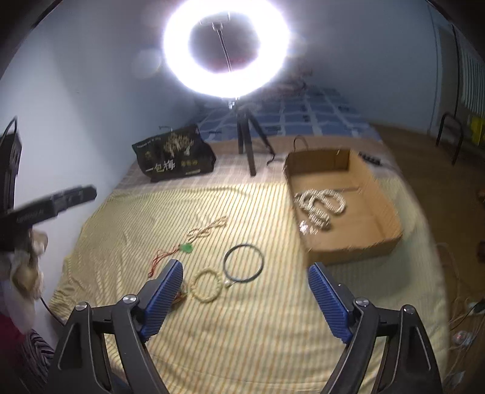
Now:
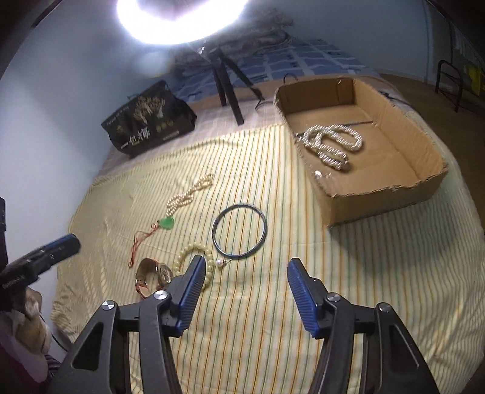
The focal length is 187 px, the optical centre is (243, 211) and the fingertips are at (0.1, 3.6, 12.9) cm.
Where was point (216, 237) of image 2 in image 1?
[226, 265]
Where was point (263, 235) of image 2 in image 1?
[260, 268]
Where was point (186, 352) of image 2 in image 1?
[192, 345]
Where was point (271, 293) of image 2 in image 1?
[261, 307]
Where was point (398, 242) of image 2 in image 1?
[356, 285]
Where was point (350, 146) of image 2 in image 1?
[334, 210]
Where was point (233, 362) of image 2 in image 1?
[228, 355]
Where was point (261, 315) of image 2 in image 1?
[253, 322]
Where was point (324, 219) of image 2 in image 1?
[304, 263]
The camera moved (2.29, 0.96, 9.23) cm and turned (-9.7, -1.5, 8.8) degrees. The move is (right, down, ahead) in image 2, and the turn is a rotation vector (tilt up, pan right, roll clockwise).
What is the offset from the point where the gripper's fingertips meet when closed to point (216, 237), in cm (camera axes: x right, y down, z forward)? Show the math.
In image 1: (226, 265)
Lens distortion: small
With the camera's turn undone = (226, 265) rotated by (9.7, 1.5, -8.8) degrees = (237, 234)
Shift in x = 237 - 216 = 21 px
Pixels from centre = 237 - 243 = -6 px
Depth = (focal length * move right - pixels from centre * move ahead) / shift = (187 * 2.29 - (-6) * 9.23) / 21 = (428.23 - (-55.38)) / 21 = 483.61 / 21 = 23.0 cm
Right of the camera = (x - centre x) * depth / focal length = (216 - 243) * 23.0 / 187 = -3.3 cm
Down from the camera = (y - centre y) * depth / focal length = (237 - 211) * 23.0 / 187 = 3.2 cm
From the fingertips = (right, down, depth) - fingertips = (-3.3, 3.2, 23.0) - (0.1, 3.6, 12.9) = (-3.4, -0.4, 10.1) cm
Between the fingers? no
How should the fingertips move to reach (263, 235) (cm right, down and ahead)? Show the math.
In image 1: (260, 268)
Lens distortion: small
With the camera's turn undone = (260, 268) rotated by (9.7, 1.5, -8.8) degrees = (270, 232)
Shift in x = 270 - 263 = 7 px, too small to triangulate
Depth by eye ~ 21.0 cm
Right of the camera = (x - centre x) * depth / focal length = (263 - 243) * 21.0 / 187 = 2.2 cm
Down from the camera = (y - centre y) * depth / focal length = (235 - 211) * 21.0 / 187 = 2.7 cm
From the fingertips = (right, down, depth) - fingertips = (2.2, 2.7, 21.0) - (0.1, 3.6, 12.9) = (2.1, -0.9, 8.1) cm
Between the fingers? no
